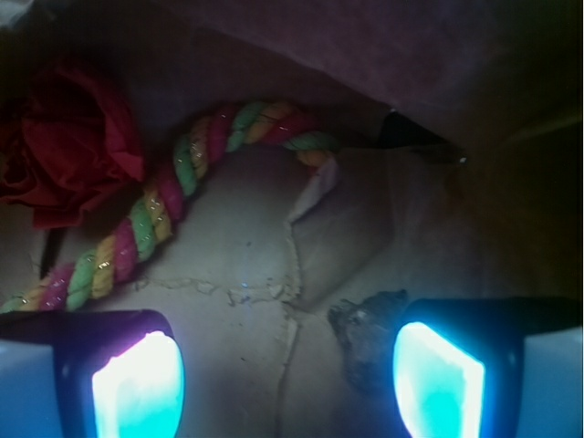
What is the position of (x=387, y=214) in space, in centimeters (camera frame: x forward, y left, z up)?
(13.7, -5.0, 0.3)

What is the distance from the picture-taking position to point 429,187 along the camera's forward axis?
0.134 m

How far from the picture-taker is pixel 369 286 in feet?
0.456

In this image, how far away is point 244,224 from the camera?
0.475 feet

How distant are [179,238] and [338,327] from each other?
82 mm

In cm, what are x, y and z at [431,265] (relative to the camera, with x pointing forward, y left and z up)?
(13.3, -6.9, -2.0)

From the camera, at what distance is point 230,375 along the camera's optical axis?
13.1 centimetres

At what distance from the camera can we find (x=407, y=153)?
0.136m

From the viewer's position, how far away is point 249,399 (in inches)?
5.09

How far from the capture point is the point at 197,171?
0.440 ft

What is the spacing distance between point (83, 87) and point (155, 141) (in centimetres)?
4.2

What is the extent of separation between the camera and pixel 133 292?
132 millimetres

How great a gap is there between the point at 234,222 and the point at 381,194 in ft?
0.226

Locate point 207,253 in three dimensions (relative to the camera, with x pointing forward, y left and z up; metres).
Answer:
(0.141, 0.033, -0.015)

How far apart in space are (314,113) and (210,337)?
111 millimetres

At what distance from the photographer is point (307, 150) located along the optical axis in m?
0.134

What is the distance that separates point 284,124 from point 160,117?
5.7 cm

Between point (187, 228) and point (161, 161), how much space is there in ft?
0.106
